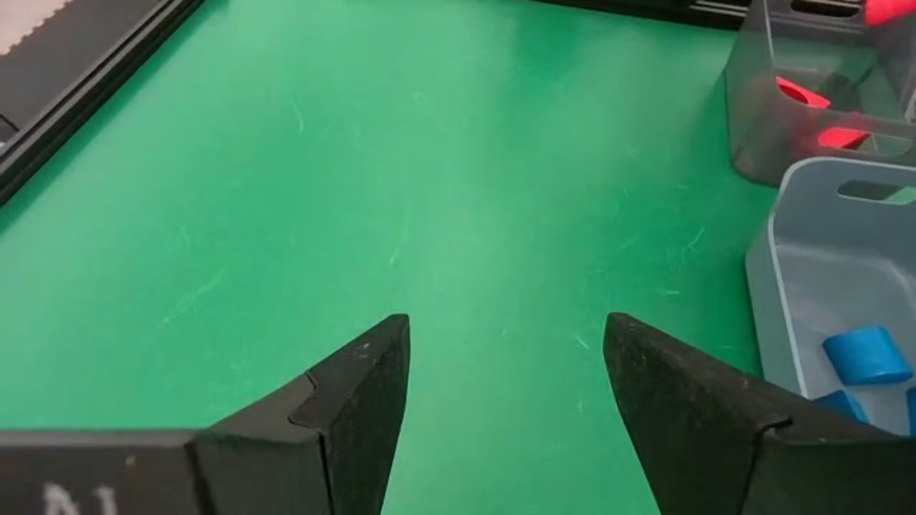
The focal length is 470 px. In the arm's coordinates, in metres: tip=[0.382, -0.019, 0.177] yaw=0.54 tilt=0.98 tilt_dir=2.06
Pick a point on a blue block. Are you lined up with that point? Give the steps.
Blue block: pixel (863, 352)
Going straight down, the gripper lands at: (460, 488)
Gap right in the image ≈ 0.250 m
Gap up in the image ≈ 0.073 m
Image right, in the arm's axes = (cos(yaw), sin(yaw)) = (cos(0.54), sin(0.54)) = (0.858, 0.514)
Image up, in the arm's axes = (-sin(yaw), cos(yaw)) = (-0.514, 0.858)
Move = gap right × image right + gap up × image up = 0.250 × (0.858, 0.514) + 0.073 × (-0.514, 0.858) = (0.177, 0.191) m
Goal = tip + move = (0.382, -0.019) + (0.177, 0.191) = (0.559, 0.172) m
Distance to move = √(0.177² + 0.191²) = 0.260 m
Lined up (within 0.02 m)? 0.260 ≥ 0.02, so no
